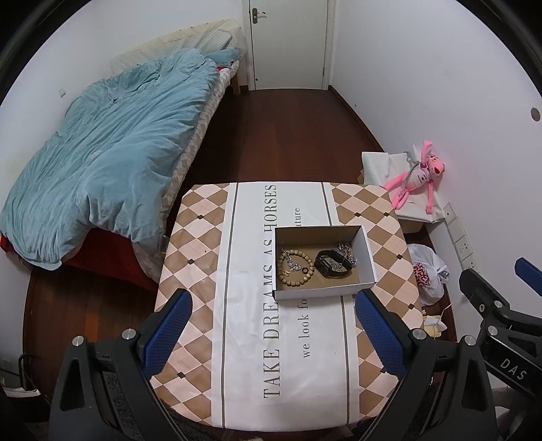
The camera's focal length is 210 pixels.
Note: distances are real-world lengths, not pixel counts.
<question>Distance, pixel (205, 303) to pixel (201, 329)?</question>
<answer>The distance is about 5.3 centimeters.</answer>
<question>Distance, pixel (315, 142) to pixel (292, 264)?</question>
<answer>The distance is about 122.4 centimeters.</answer>
<question>Distance, pixel (196, 399) to pixel (312, 73)?</question>
<answer>The distance is about 266.5 centimeters.</answer>
<question>How far off is pixel (201, 329) from whoever took this picture?</question>
<answer>Estimated at 34.5 centimeters.</answer>
<question>Could you check if pixel (205, 303) is closer to the camera than 30 centimeters?</question>
<answer>no</answer>
<question>Give me the range from the camera to pixel (292, 264).</question>
<answer>Depth: 41.3 centimeters.</answer>
<question>Which object, pixel (360, 102) or pixel (312, 73), has more distance to the camera?</question>
<answer>Pixel (312, 73) is further.</answer>
<question>What distance is pixel (315, 142) from the camera at?</question>
<answer>Approximately 138.2 centimeters.</answer>
